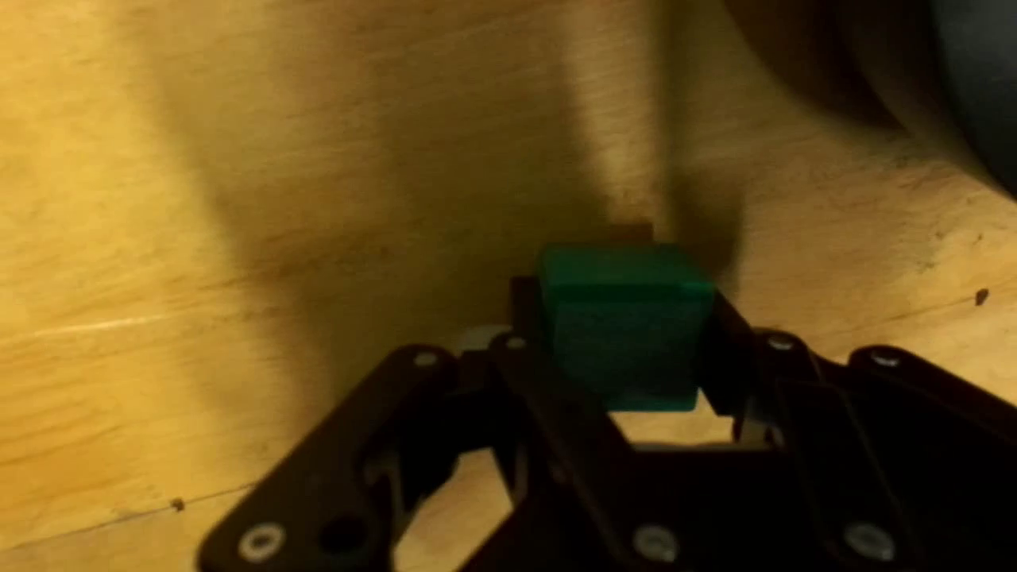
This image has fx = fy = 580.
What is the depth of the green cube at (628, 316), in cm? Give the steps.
Actual size: about 4.7 cm
Opposite edges: (628, 245), (628, 411)
Size in pixels = 411 - 245 = 166 px
Distance from the camera = focal length * actual size / size in pixels = 580 * 4.7 / 166 = 16.4 cm
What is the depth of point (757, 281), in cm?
18.9
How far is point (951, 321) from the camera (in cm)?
20.2
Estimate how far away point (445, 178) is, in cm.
17.1
